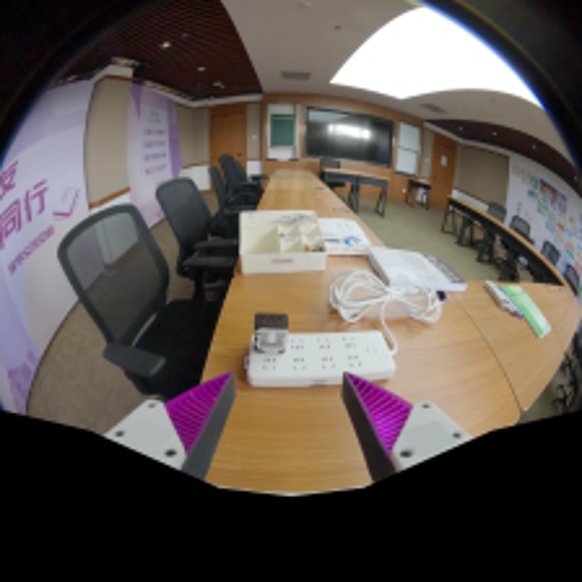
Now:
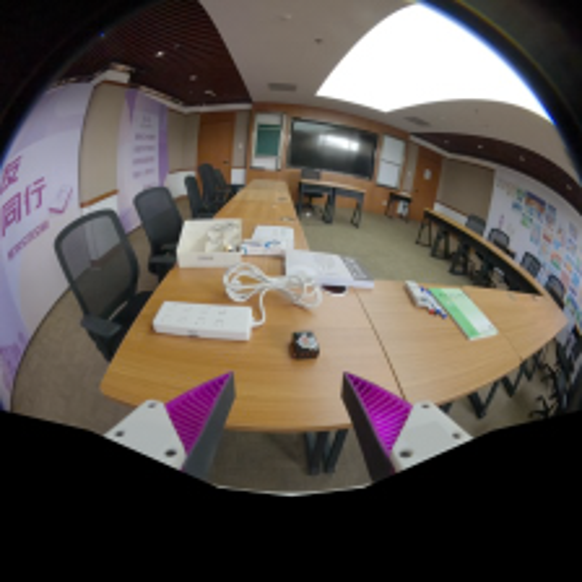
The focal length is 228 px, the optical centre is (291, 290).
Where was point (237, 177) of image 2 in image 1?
[253, 170]
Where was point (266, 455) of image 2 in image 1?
hidden
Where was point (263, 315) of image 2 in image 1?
[393, 339]
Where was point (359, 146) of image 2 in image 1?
[376, 134]
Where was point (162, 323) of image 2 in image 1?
[266, 373]
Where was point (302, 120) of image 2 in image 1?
[316, 109]
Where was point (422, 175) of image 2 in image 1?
[439, 162]
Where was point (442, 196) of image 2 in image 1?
[460, 182]
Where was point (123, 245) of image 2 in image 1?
[146, 243]
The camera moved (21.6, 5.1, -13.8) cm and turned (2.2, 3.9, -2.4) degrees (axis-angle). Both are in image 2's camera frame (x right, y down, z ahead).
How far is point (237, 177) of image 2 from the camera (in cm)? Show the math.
Match in image 1: (253, 170)
Lens distortion: too large to triangulate
Depth ≈ 517.2 cm
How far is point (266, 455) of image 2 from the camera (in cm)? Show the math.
Match in image 1: hidden, so can't triangulate
Depth ≈ 82.6 cm
